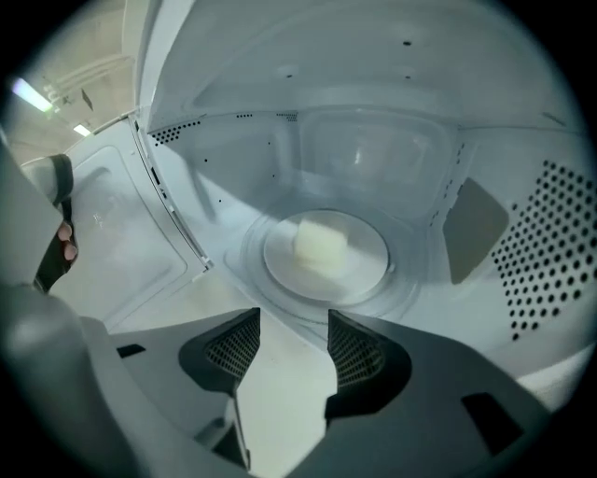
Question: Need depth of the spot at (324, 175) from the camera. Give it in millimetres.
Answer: 282 mm

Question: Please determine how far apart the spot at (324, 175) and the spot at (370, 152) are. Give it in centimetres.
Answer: 10.6 cm

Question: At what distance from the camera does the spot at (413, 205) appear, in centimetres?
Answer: 20.2 cm

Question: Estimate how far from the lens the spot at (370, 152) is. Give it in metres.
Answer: 0.202 m

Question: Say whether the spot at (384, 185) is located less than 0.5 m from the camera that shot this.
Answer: yes

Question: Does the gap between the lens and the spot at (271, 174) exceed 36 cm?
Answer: no

